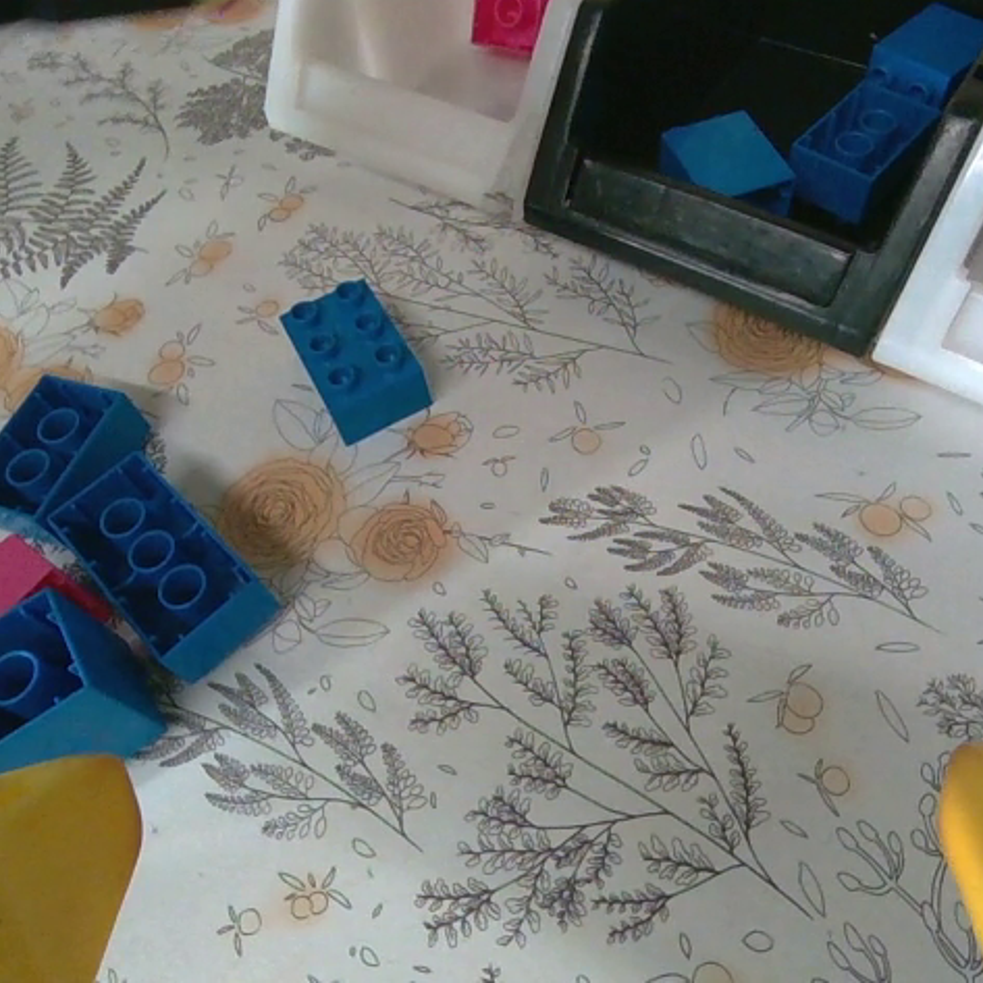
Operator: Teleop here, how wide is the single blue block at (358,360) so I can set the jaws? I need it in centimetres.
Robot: 3.1 centimetres
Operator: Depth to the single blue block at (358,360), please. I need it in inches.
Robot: 10.1 inches
